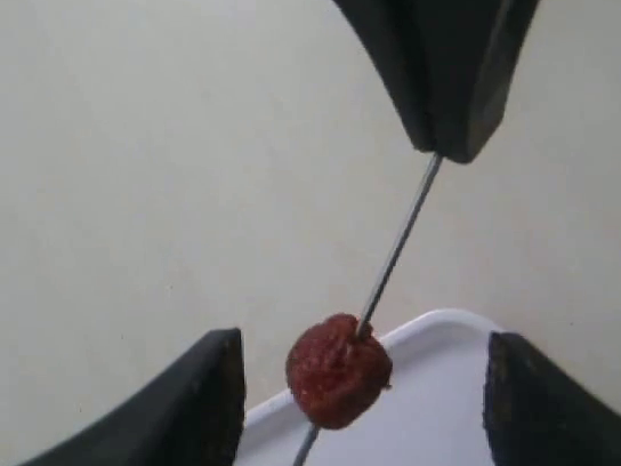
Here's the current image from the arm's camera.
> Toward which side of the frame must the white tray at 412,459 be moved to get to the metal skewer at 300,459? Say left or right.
left
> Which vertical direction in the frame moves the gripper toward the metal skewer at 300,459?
down
